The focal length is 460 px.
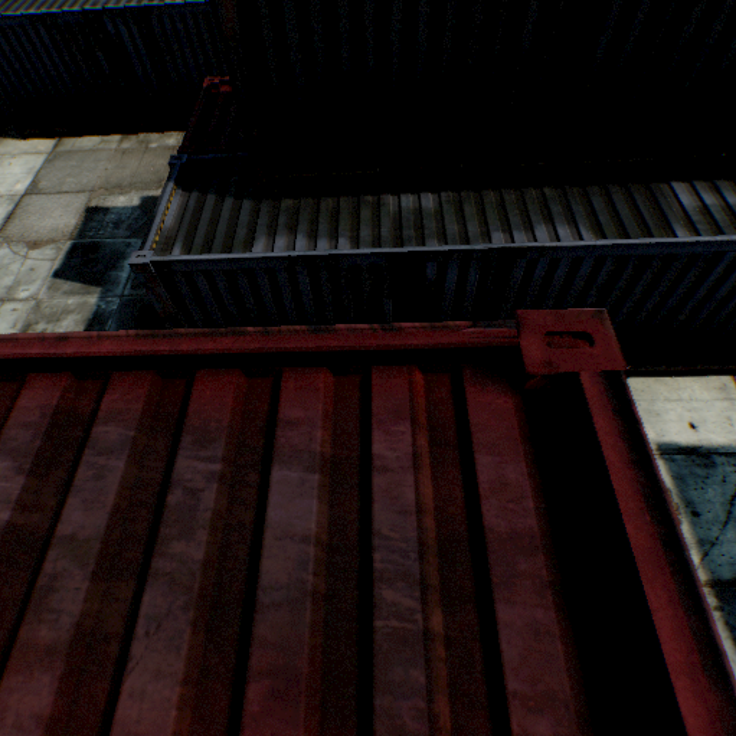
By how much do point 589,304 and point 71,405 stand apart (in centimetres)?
710

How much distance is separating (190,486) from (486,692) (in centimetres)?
93

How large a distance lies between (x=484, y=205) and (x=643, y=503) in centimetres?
641

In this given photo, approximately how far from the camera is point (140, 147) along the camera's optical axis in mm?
13754

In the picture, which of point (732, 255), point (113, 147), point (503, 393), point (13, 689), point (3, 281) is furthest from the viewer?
point (113, 147)

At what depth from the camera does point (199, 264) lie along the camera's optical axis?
6339 millimetres

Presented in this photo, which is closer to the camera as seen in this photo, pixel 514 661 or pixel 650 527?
pixel 514 661

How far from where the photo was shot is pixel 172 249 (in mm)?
6560

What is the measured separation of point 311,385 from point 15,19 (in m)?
16.2

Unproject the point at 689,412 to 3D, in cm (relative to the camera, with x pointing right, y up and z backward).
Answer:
(548, -79, -808)

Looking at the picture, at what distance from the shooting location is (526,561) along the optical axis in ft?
3.84

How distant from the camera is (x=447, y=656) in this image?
106 centimetres

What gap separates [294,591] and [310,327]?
31.2 inches

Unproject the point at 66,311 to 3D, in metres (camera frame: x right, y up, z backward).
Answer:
(-6.62, 1.21, -9.95)

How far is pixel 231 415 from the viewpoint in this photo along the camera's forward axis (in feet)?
4.75

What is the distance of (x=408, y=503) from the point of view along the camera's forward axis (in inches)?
49.8

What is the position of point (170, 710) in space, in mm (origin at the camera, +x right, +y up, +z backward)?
(-453, -787, -990)

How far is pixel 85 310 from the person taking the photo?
392 inches

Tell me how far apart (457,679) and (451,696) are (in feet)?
0.12

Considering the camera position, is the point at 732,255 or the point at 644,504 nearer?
the point at 644,504

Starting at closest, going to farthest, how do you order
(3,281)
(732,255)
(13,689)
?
(13,689)
(732,255)
(3,281)

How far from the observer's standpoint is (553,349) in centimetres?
143

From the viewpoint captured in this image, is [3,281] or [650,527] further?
[3,281]
